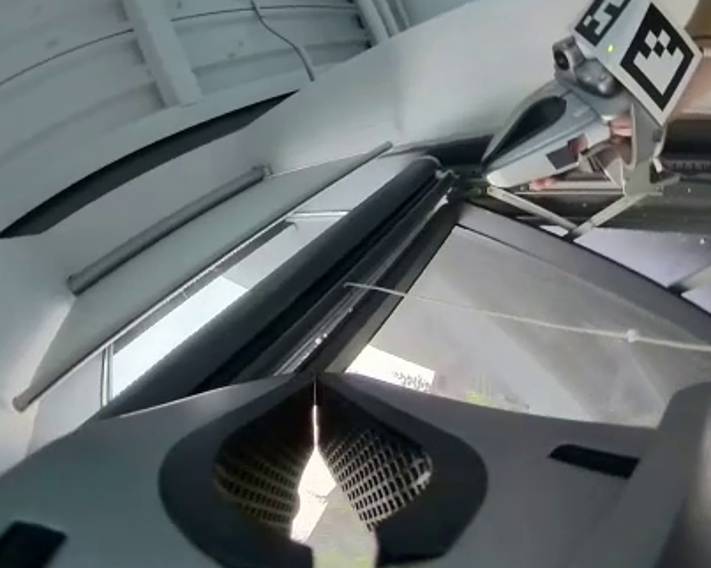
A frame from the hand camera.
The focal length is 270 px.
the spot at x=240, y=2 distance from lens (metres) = 0.87
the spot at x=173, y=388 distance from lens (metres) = 0.20
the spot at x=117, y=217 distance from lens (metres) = 0.60
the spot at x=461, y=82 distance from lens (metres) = 0.37
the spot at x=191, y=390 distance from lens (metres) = 0.21
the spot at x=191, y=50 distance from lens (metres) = 0.81
